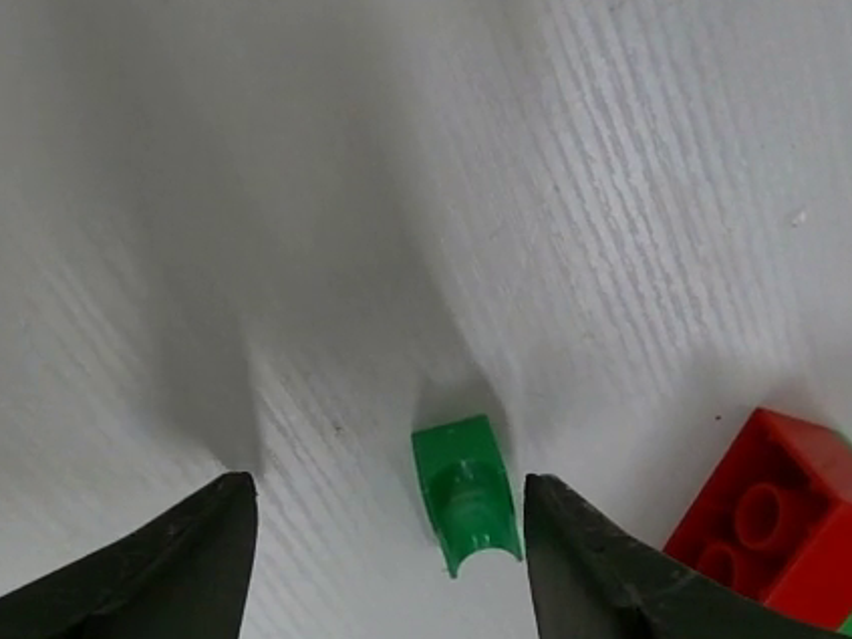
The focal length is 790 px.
Find the depth of the tiny green lego @ <464, 490>. [inches] No need to be exact.
6 inches
Give me a length estimate for the tiny green lego @ <464, 490>. [inches] No need to be exact.
1 inch
Depth of the red-and-green lego @ <812, 525> from the viewer, in inches? No need to be exact.
5 inches
